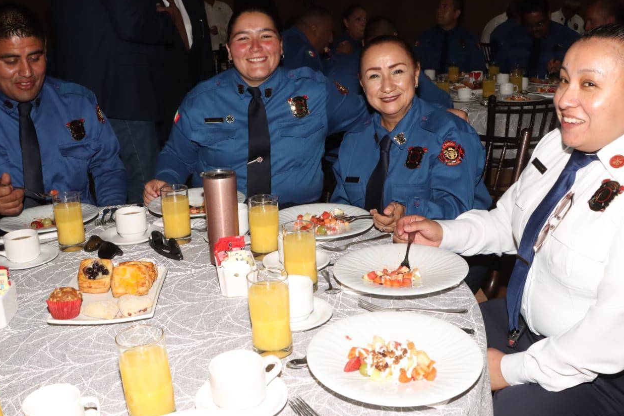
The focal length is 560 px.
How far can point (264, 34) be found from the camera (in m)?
2.62

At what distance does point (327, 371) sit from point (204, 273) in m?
0.65

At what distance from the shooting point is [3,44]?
2.35m

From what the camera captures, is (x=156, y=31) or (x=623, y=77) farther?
(x=156, y=31)

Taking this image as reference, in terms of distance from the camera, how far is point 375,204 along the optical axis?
8.09 ft

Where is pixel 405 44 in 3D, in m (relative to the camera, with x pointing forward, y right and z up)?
(2.45, 0.41, 0.71)

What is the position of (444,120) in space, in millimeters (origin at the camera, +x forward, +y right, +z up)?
(2386, 561, 371)

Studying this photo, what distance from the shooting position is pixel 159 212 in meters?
2.20

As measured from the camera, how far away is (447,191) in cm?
229

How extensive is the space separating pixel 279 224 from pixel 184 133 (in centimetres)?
98

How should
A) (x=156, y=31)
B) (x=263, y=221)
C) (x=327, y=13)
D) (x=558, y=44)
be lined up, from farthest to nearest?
1. (x=558, y=44)
2. (x=327, y=13)
3. (x=156, y=31)
4. (x=263, y=221)

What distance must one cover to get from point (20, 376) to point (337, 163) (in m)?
1.77

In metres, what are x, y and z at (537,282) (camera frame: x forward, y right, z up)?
(1.67, 0.66, -0.22)

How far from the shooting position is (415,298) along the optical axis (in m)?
1.48

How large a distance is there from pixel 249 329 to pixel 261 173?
1451mm

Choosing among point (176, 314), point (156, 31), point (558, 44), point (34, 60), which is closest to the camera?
point (176, 314)

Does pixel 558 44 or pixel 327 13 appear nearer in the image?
pixel 327 13

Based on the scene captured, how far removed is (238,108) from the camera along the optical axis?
271 cm

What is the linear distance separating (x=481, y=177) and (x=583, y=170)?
0.88 m

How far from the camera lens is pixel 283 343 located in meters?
1.23

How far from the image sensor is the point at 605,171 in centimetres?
154

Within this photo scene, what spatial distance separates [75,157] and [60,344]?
156cm

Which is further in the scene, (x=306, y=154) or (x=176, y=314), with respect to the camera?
(x=306, y=154)
